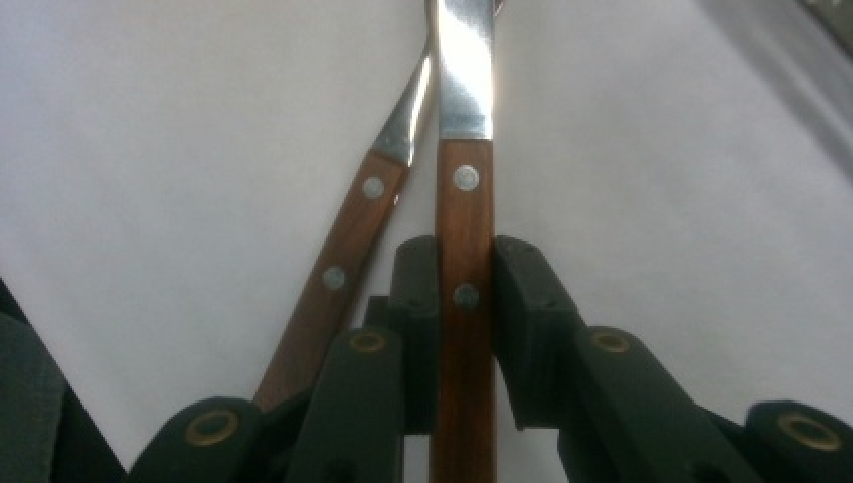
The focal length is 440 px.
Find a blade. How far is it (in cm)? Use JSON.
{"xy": [463, 25], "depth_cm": 9.5}
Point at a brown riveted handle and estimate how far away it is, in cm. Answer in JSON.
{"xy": [324, 304], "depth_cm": 11.8}
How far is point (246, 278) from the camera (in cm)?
12.8
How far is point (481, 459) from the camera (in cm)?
8.4
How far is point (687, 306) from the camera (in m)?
0.13
